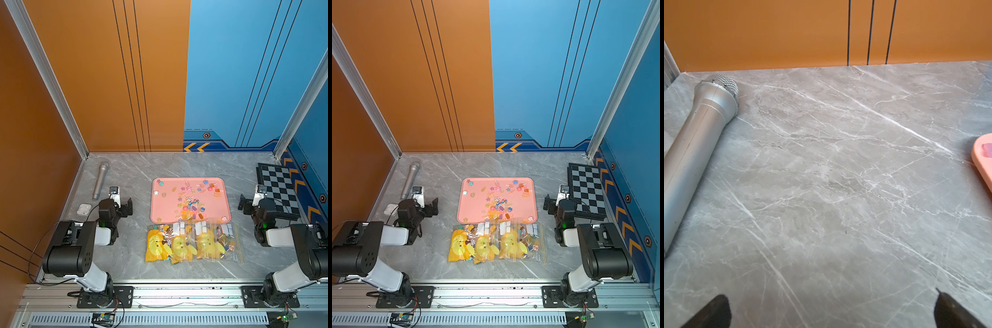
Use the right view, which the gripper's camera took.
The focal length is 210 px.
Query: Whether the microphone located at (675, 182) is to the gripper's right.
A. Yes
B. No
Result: B.
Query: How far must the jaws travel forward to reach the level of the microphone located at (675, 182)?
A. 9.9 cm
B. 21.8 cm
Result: A.
